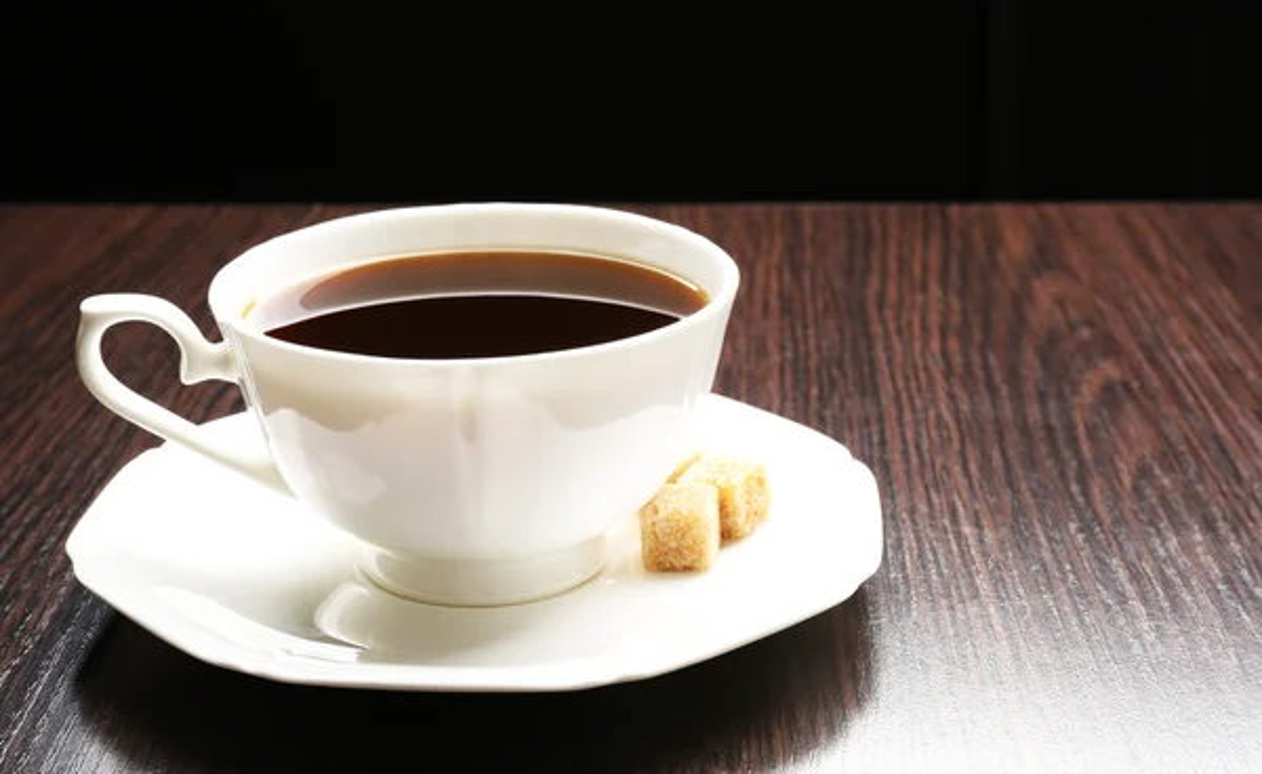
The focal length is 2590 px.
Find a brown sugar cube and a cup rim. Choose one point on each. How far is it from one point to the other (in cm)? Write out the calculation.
Brown sugar cube: pixel (680, 528), depth ≈ 47.1 cm
Cup rim: pixel (528, 358), depth ≈ 43.3 cm
Gap in the image plane ≈ 4.0 cm
Depth gap = 47.1 − 43.3 = 3.8 cm
Straight-line distance = √(gap in the image plane² + depth gap²) = √(4.0² + 3.8²) = 5.5 cm
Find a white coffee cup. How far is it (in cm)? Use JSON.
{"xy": [451, 425], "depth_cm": 43.8}
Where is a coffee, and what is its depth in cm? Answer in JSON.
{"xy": [476, 306], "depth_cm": 49.7}
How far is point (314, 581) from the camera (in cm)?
47.5
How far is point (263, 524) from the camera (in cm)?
49.8
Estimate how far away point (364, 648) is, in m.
0.45
